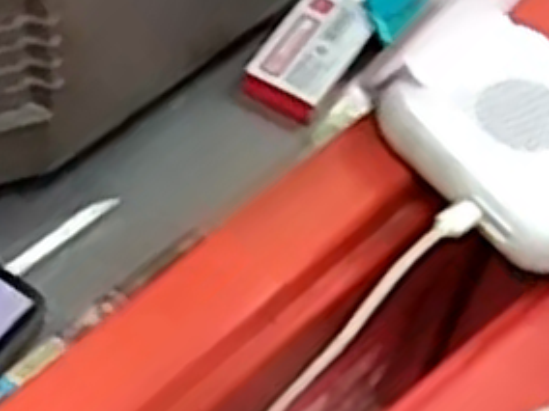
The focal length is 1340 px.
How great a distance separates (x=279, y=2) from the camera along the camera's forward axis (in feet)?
2.05

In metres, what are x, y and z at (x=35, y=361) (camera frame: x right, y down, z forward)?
(-0.096, 0.063, 0.530)

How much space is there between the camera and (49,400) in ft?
1.71

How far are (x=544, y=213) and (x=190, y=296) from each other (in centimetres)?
14.8

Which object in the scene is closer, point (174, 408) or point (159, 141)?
point (174, 408)

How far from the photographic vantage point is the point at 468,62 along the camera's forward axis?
0.60 metres

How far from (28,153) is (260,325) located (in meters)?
0.12

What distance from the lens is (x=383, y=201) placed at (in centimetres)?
59.6

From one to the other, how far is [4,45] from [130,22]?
58 millimetres

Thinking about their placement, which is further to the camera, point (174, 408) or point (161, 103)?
point (161, 103)

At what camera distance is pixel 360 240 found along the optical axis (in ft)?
1.98

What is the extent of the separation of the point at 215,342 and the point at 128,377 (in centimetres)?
4.0

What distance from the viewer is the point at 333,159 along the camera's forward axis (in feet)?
1.96

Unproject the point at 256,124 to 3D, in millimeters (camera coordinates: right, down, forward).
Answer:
(-9, -38, 625)

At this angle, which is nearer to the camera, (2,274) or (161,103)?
(2,274)

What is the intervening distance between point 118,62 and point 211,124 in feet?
0.29

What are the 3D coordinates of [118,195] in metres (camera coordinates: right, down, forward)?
(-0.069, -0.004, 0.590)

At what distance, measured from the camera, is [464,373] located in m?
0.56

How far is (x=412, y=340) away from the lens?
2.089ft

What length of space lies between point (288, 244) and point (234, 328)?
1.77 inches

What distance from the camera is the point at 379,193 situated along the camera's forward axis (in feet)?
1.95
